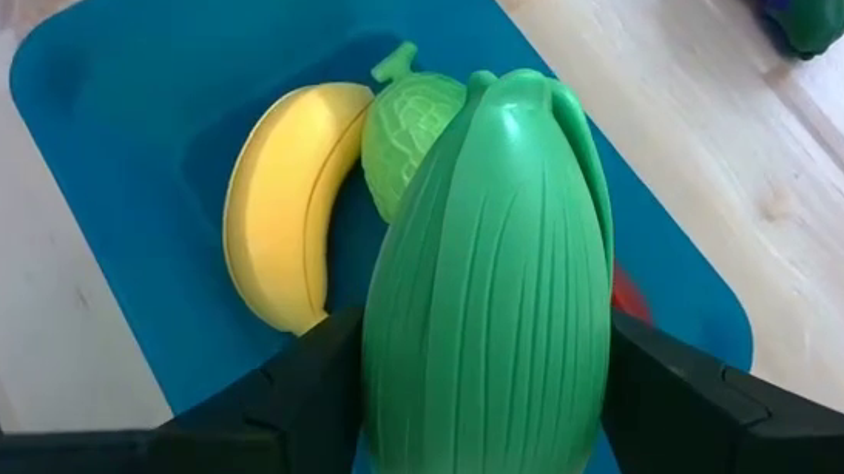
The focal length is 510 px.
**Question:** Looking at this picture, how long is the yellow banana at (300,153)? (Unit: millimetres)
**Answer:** 78 mm.

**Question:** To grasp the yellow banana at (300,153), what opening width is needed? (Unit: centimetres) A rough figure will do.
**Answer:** 3 cm.

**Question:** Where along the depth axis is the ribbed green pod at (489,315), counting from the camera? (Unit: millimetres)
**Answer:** 83 mm.

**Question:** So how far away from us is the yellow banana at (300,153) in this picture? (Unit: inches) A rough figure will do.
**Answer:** 6 in.

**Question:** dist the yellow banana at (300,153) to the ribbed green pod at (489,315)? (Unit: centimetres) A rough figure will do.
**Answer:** 10 cm.

